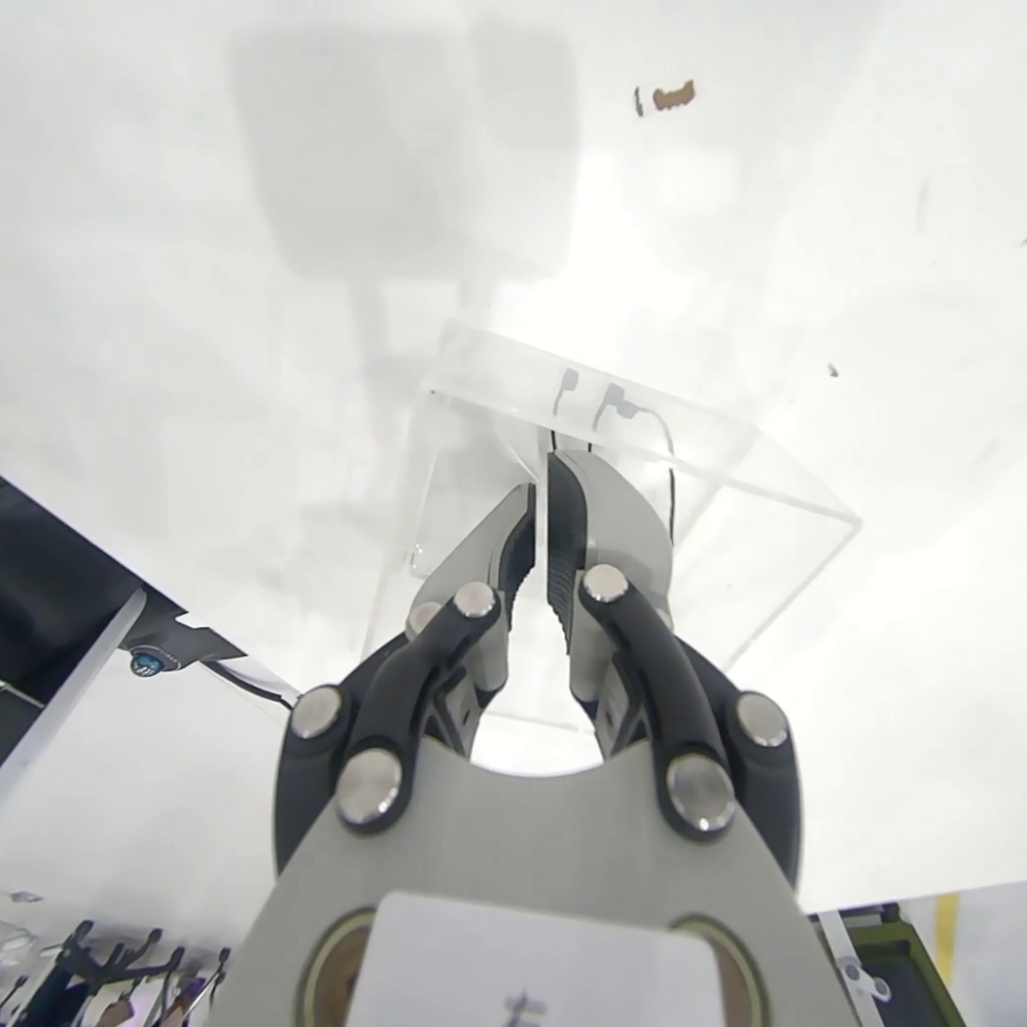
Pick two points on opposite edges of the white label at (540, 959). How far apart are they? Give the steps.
Real span ≈ 3.6 cm
Opposite edges: (365, 959), (715, 959)
Span in pixels = 715 − 365 = 350 px
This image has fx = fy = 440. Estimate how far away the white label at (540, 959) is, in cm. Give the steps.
Depth = focal length × real span / span in pixels = 440 × 3.6 / 350 = 4.5 cm
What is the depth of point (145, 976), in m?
2.13
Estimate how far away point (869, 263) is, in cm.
10.4
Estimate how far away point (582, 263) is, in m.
0.10
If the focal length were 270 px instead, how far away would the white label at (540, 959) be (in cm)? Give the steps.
Depth = focal length × real span / span in pixels = 270 × 3.6 / 350 = 2.8 cm
